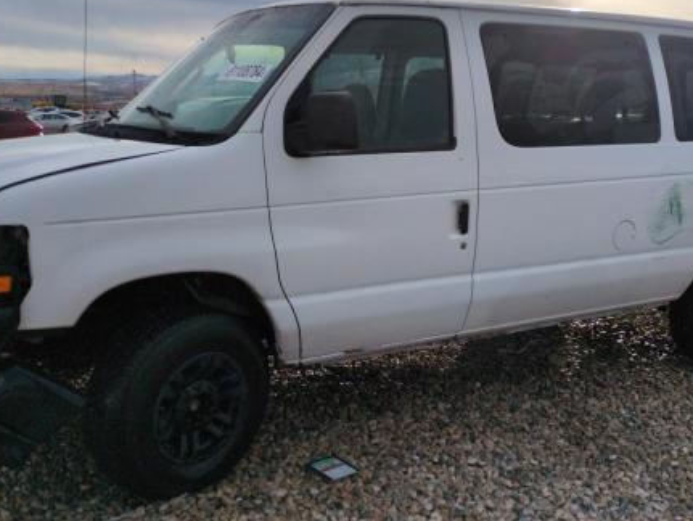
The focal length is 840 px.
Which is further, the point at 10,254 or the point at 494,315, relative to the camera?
the point at 494,315

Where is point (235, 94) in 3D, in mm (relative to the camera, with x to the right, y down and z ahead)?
(-487, -732, 3680)

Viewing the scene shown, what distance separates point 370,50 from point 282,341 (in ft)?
4.52

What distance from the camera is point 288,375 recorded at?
507cm

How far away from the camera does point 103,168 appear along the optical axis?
323 centimetres

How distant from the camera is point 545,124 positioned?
428 centimetres

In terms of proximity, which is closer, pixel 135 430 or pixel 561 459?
pixel 135 430

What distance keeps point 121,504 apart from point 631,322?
428 centimetres

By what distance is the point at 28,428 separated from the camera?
3250 mm

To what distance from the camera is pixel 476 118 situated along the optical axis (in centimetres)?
401

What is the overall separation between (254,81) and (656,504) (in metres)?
2.57

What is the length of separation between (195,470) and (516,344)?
286 centimetres

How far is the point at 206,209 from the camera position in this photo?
3.39m

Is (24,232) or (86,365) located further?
(86,365)

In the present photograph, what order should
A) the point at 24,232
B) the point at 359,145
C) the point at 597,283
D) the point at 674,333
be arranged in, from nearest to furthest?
1. the point at 24,232
2. the point at 359,145
3. the point at 597,283
4. the point at 674,333

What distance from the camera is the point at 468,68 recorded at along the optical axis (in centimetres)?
402

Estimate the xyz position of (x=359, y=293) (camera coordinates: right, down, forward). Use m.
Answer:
(0.06, 0.15, 3.82)

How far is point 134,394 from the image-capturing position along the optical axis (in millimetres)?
3323

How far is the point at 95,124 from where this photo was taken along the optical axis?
4.41m

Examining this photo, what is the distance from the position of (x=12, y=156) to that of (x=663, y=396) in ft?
12.4

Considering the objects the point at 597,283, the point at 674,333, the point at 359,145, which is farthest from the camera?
the point at 674,333

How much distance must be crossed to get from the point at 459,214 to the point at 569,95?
101 cm

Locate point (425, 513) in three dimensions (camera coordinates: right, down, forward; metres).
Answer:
(0.33, 1.07, 3.58)
